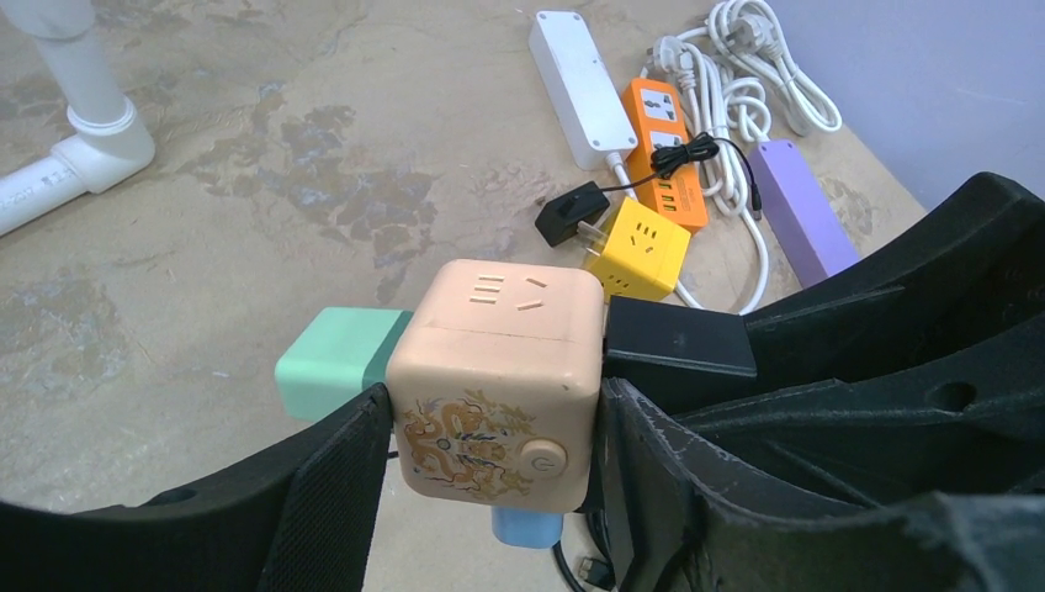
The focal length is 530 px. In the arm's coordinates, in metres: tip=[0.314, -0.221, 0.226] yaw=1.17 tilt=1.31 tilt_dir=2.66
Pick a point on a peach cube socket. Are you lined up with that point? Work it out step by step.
Peach cube socket: at (499, 352)
Spot straight below the gripper: (502, 387)
Gap right in the image ≈ -0.003 m
Gap up in the image ≈ 0.005 m
Image right, in the arm's axes = (cos(yaw), sin(yaw)) = (cos(1.17), sin(1.17)) = (0.390, 0.921)
Image up, in the arm's axes = (-sin(yaw), cos(yaw)) = (-0.921, 0.390)
Move = gap right · image right + gap up · image up = -0.003 · (0.390, 0.921) + 0.005 · (-0.921, 0.390) = (-0.006, -0.001) m
Goal = tip + move = (0.314, -0.221) + (-0.006, -0.001) = (0.308, -0.222) m
Length of the move = √((-0.006)² + (-0.001)²) = 0.006 m
Lined up (within 0.02 m)? 0.006 < 0.02, so yes
